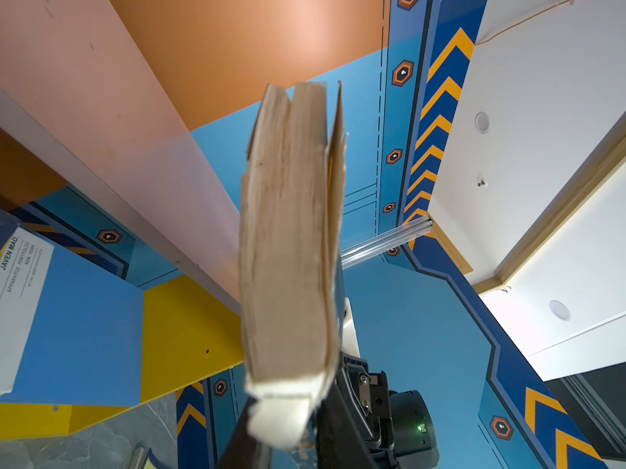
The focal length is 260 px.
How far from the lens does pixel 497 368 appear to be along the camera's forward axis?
0.720m

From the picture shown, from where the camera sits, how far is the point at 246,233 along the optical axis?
69mm

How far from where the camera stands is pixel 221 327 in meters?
0.470

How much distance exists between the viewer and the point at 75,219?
19.00 inches

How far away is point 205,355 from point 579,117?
198.4 centimetres

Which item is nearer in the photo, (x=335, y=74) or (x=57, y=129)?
(x=57, y=129)

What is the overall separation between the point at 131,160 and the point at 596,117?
1.985 metres

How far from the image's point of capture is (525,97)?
1.632 m

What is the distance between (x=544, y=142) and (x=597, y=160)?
0.278 meters

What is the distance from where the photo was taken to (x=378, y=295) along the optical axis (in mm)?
872

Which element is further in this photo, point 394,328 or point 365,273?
point 365,273

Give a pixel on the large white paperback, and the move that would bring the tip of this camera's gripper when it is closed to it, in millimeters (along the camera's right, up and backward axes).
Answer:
(9,292), offset (-330, -11, -175)

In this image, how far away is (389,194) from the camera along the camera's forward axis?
2.562ft

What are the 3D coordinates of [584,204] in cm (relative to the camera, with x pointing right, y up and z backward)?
(148.8, 15.4, -156.2)

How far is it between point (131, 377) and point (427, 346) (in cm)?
72.0

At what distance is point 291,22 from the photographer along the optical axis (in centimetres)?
37.9

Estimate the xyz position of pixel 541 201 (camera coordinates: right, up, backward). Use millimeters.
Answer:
(1435, 198, -1766)

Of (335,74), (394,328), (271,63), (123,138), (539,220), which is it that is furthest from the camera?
(539,220)
